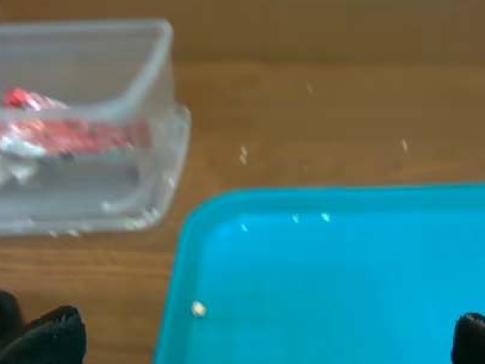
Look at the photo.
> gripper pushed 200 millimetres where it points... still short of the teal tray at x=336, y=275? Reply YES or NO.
NO
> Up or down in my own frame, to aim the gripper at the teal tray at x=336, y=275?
down
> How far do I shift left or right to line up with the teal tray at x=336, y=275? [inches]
right by 1.8
